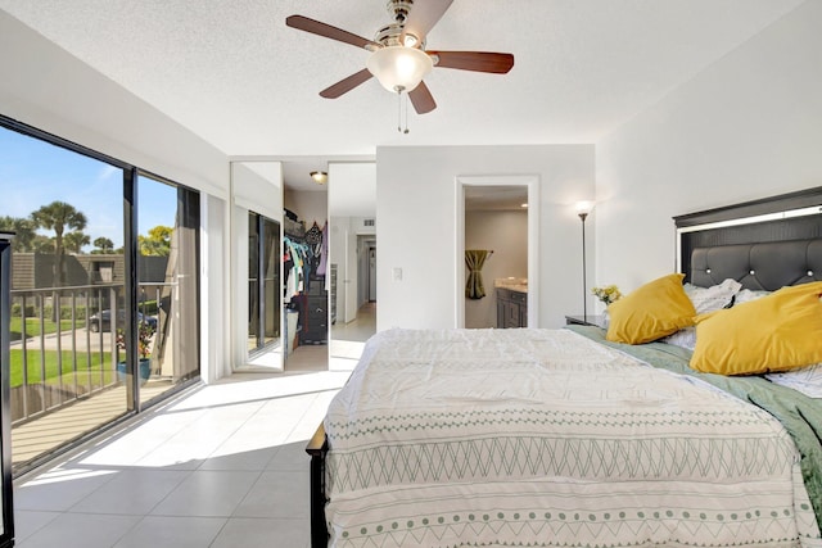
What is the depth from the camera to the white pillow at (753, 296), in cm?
191.7
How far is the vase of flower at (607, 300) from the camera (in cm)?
320.7
